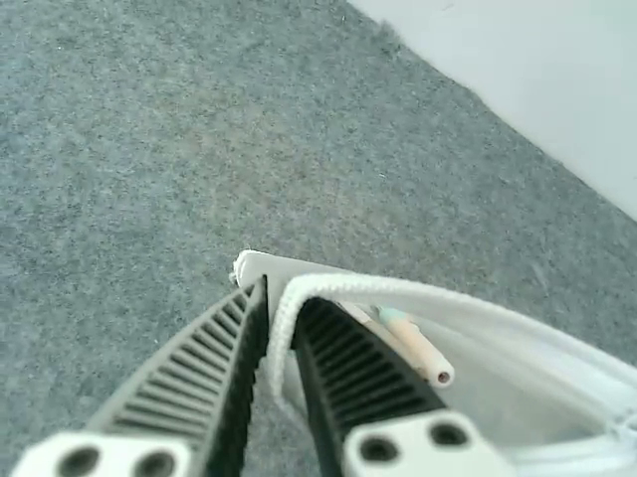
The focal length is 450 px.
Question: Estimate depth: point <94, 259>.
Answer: 30.2 cm

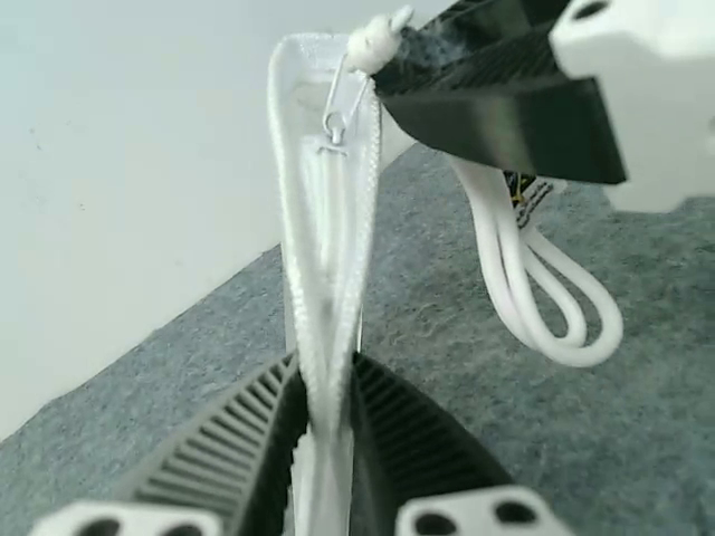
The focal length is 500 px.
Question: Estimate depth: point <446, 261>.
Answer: 36.0 cm

